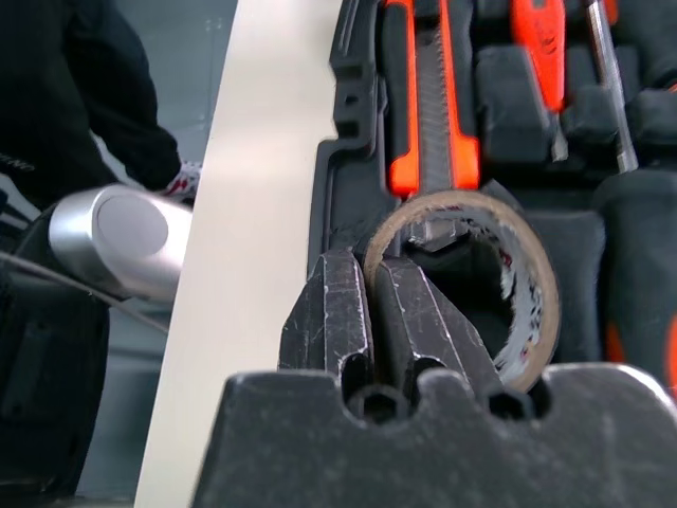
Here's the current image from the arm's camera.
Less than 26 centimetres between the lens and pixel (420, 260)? yes
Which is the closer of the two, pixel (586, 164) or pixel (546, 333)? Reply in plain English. Pixel (546, 333) is nearer.
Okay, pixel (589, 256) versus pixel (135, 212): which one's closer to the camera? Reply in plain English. Pixel (589, 256) sits closer.
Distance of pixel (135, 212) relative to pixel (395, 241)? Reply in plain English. Straight line: 31.2 centimetres.
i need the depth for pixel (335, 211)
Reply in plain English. Approximately 13.9 centimetres.
